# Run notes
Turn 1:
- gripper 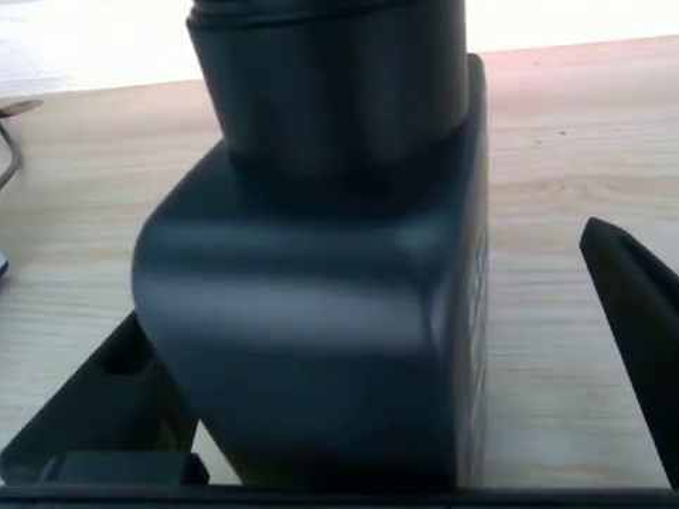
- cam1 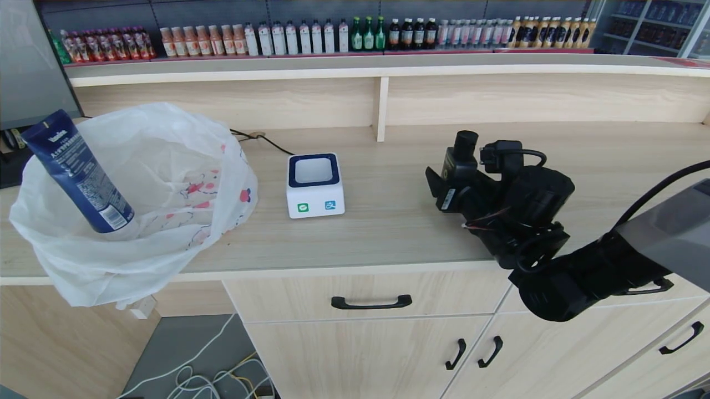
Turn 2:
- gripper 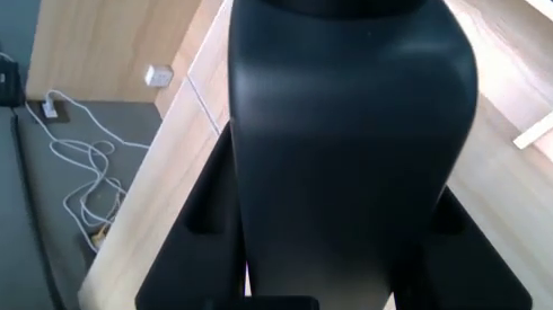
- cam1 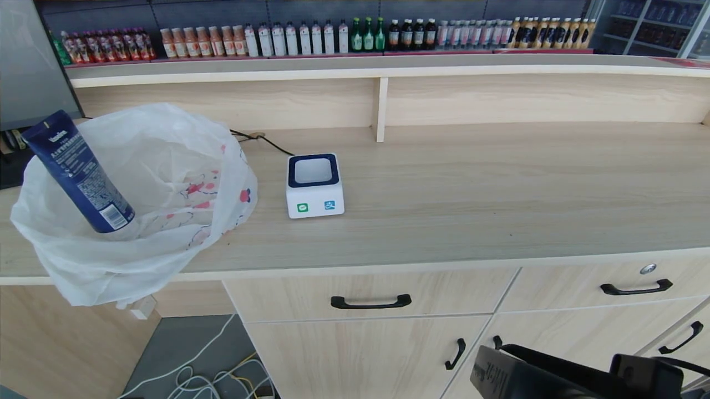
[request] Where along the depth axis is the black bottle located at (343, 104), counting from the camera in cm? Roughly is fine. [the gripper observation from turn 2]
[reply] 5
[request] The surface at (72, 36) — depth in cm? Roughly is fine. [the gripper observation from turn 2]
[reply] 122
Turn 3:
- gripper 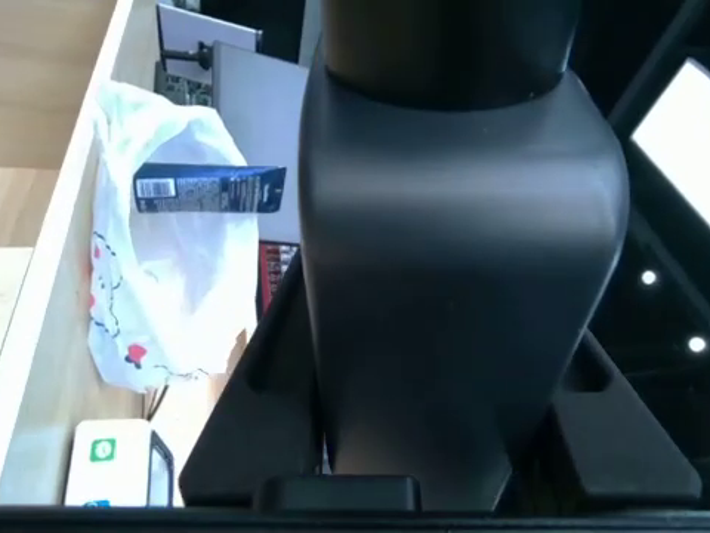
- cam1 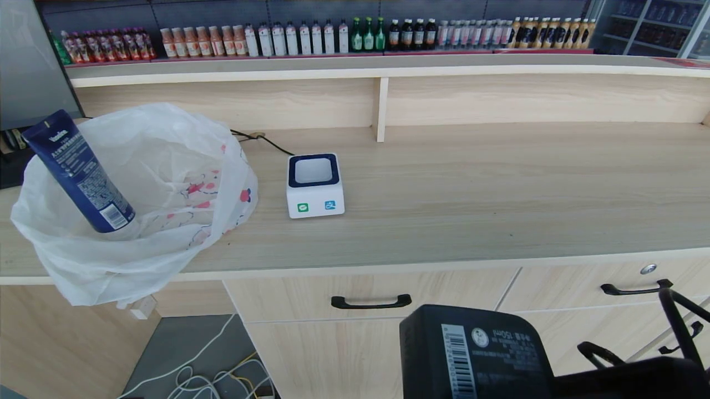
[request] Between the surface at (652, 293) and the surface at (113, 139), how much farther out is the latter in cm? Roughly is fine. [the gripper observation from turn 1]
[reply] 30
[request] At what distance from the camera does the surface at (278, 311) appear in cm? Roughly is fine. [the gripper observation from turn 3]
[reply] 10
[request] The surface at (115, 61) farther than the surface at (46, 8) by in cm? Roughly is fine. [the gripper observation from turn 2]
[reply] 26
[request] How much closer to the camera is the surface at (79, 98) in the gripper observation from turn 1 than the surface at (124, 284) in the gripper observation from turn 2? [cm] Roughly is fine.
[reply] 23
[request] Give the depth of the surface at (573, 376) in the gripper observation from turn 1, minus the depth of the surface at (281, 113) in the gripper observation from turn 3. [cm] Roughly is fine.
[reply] -101
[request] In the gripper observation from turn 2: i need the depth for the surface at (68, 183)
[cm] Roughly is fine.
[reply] 125
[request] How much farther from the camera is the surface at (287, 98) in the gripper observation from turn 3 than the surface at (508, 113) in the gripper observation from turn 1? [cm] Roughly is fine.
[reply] 88
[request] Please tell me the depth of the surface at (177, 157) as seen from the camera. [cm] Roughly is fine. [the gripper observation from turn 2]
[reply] 52
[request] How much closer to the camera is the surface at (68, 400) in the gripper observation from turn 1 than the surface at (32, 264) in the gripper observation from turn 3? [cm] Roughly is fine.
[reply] 29
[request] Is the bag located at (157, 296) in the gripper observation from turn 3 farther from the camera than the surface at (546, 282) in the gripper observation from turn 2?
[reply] Yes.
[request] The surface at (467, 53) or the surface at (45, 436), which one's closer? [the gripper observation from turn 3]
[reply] surface at (467, 53)
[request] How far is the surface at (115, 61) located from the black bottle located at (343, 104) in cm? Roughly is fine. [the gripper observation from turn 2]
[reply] 149
